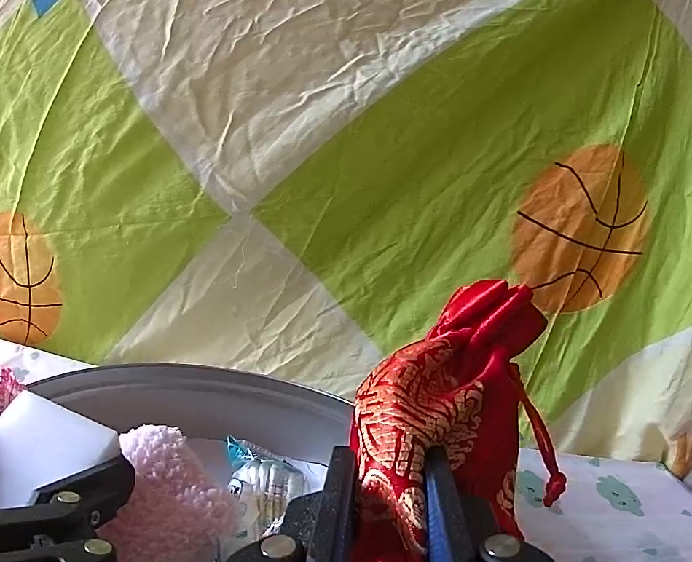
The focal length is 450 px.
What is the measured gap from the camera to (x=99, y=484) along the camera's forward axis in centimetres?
12.3

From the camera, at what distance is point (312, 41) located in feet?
1.088

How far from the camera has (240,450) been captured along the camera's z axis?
0.231 meters

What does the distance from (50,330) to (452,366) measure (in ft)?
1.436

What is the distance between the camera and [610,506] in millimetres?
299

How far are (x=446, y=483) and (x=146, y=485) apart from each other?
0.126m

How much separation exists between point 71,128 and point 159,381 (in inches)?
9.91

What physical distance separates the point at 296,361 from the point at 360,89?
0.243m

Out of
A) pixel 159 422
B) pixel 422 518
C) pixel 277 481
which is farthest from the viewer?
pixel 159 422

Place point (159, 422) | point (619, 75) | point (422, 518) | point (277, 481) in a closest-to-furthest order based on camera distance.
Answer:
point (422, 518) → point (277, 481) → point (159, 422) → point (619, 75)

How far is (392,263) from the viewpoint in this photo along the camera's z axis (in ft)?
1.264

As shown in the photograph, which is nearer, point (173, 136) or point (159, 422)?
point (159, 422)

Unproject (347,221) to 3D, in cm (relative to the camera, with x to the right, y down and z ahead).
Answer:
(0.1, -5.0, 37.7)

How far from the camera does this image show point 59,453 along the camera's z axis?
0.420 feet

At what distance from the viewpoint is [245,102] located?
34.1 centimetres

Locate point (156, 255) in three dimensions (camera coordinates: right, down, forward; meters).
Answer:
(-0.168, -0.027, 0.373)

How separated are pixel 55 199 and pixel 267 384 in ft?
0.886

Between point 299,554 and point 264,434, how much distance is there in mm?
249

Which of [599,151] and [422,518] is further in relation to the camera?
[599,151]

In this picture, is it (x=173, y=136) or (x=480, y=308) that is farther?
(x=173, y=136)

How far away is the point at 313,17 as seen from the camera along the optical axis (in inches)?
12.87

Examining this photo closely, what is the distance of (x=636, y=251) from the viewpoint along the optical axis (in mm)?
357

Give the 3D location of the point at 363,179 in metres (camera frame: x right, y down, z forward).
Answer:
(0.013, -0.085, 0.365)
